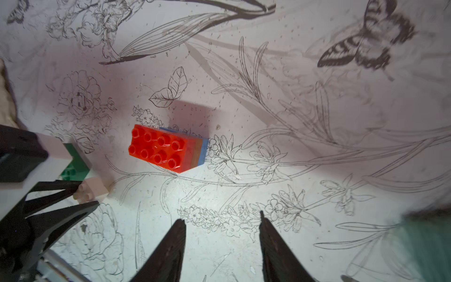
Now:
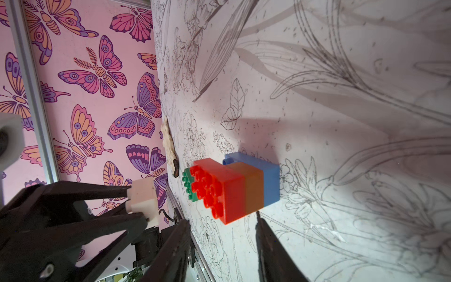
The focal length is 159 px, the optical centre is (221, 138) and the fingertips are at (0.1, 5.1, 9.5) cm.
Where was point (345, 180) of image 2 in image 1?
[247, 146]
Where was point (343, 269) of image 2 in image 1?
[237, 195]
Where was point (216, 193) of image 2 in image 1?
[179, 148]
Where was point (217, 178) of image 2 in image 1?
[179, 137]
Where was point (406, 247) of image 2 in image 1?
[265, 173]
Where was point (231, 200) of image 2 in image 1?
[185, 154]
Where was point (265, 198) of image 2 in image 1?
[199, 159]
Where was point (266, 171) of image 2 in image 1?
[203, 140]
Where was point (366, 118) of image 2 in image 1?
[260, 117]
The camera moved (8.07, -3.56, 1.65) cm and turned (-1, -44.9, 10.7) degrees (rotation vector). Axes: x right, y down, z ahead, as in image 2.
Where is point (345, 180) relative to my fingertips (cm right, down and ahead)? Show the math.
In image 1: (247, 146)
Lens distortion: small
Without the rotation = (247, 146) rotated by (1, 44.9, -10.7) degrees = (442, 121)
Parallax in x = 442 - 345 = 97 px
Pixels from centre = 442 - 221 = 221 px
Depth = (focal length × move right - pixels from centre × move ahead) / parallax = (159 × 8.07 - 221 × 1.65) / 97 = (1283.13 - 364.65) / 97 = 918.48 / 97 = 9.5 cm
Right of the camera ≈ 7.5 cm
Down from the camera ≈ 2.3 cm
From the fingertips = (right, down, depth) - fingertips = (7.5, 2.3, 9.5) - (0.1, 5.1, 9.5) = (7.4, -2.8, 0.0) cm
Between the fingers? no
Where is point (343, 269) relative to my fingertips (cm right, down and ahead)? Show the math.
In image 1: (237, 195)
Lens distortion: small
Without the rotation = (237, 195) rotated by (1, 44.9, -10.7) degrees = (435, 203)
Parallax in x = 435 - 343 = 92 px
Pixels from centre = 435 - 221 = 214 px
Depth = (focal length × move right - pixels from centre × move ahead) / parallax = (159 × 8.07 - 214 × 1.65) / 92 = (1283.13 - 353.1) / 92 = 930.03 / 92 = 10.1 cm
Right of the camera ≈ 7.7 cm
Down from the camera ≈ 7.8 cm
From the fingertips = (right, down, depth) - fingertips = (7.7, 7.8, 10.1) - (0.1, 5.1, 9.5) = (7.6, 2.7, 0.6) cm
Between the fingers? no
